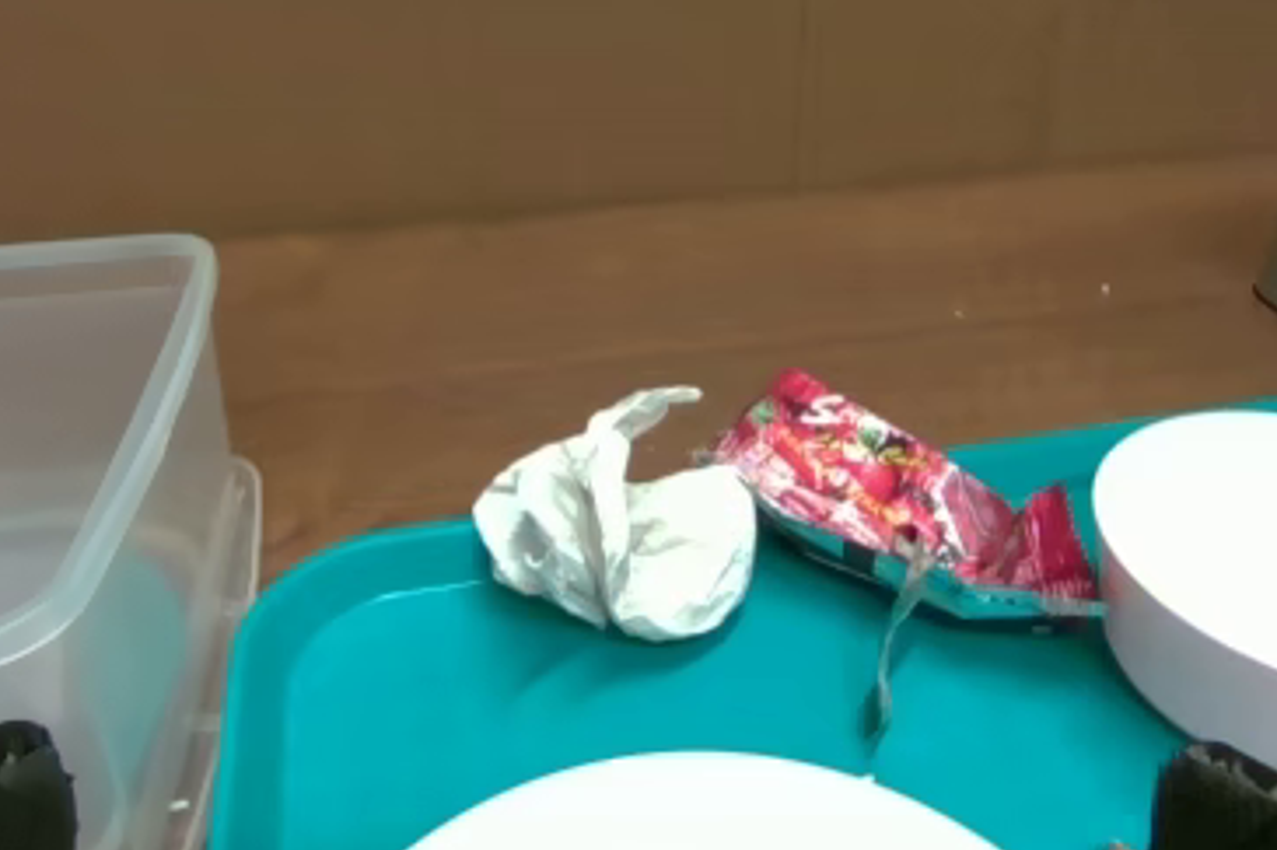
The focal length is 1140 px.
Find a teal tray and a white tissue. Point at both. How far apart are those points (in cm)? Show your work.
Teal tray: pixel (421, 690), depth ≈ 32.6 cm
White tissue: pixel (631, 554), depth ≈ 32.1 cm
Offset in the image plane ≈ 7.2 cm
Depth offset = 32.6 − 32.1 = 0.5 cm
Distance = √(offset in the image plane² + depth offset²) = √(7.2² + 0.5²) = 7.2 cm
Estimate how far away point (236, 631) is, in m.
0.325
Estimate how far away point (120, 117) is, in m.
0.570
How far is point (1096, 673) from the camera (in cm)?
32.3
